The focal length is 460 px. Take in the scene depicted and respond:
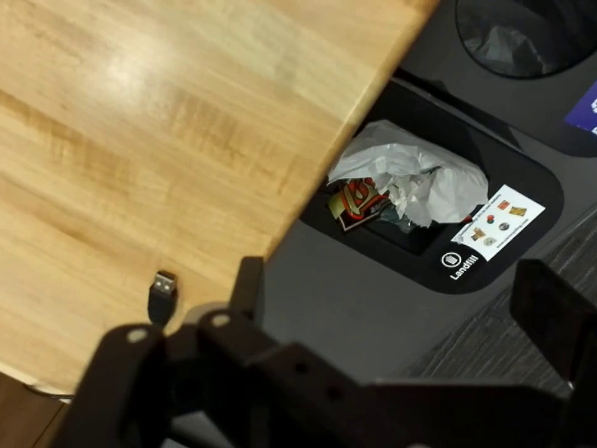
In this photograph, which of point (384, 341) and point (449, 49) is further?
point (384, 341)

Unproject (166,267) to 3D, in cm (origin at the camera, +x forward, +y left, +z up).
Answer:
(28.0, 8.1, -2.6)

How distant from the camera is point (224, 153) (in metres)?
0.226

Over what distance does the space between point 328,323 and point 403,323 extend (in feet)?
0.688

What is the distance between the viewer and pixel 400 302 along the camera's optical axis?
112.1 centimetres

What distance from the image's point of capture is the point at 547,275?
0.460 feet

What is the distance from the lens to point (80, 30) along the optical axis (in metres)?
0.207

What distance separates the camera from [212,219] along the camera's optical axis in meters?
0.250

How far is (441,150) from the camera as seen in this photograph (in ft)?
2.068

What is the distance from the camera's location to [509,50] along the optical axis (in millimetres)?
614

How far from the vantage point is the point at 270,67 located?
19.7cm

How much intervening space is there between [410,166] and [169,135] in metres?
0.444

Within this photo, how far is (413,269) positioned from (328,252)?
0.277 meters

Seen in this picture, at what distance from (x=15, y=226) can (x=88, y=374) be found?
24.0 cm

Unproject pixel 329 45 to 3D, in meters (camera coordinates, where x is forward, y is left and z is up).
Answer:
(0.186, -0.013, 0.073)

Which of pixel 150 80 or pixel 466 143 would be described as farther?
pixel 466 143

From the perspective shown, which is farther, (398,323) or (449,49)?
(398,323)

